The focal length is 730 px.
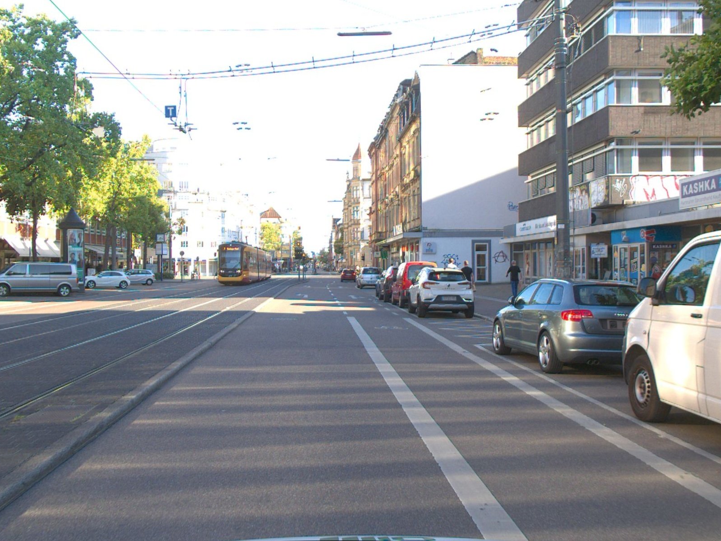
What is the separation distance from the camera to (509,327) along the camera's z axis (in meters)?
13.6

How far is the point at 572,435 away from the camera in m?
6.94

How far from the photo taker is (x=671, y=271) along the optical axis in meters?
7.47

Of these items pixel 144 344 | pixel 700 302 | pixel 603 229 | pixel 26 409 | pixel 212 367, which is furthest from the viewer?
pixel 603 229

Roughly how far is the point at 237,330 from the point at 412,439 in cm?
1165

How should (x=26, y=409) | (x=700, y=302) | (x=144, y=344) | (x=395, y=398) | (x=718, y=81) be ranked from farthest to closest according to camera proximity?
(x=144, y=344)
(x=718, y=81)
(x=395, y=398)
(x=26, y=409)
(x=700, y=302)

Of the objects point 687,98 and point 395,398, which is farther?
point 687,98

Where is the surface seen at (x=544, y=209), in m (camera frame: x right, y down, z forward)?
(10.65, -3.39, 42.54)

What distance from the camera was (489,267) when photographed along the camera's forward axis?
54580mm

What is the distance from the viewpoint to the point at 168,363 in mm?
10866

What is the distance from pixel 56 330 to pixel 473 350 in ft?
32.1

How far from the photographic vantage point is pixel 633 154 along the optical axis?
111ft

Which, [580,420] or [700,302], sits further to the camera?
[580,420]

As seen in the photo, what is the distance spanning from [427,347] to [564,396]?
5.86 m

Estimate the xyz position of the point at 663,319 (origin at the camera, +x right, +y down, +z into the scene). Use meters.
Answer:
(3.06, 0.47, 7.46)

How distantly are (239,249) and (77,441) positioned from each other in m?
55.0

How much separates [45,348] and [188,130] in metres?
10.4

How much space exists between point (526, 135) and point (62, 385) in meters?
42.0

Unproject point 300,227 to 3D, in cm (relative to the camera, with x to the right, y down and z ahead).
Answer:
(-651, -436, 7828)

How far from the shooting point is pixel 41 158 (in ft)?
152

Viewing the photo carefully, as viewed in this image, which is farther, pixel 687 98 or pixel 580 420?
pixel 687 98

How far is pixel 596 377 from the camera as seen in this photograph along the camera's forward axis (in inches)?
437

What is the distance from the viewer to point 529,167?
4543 centimetres
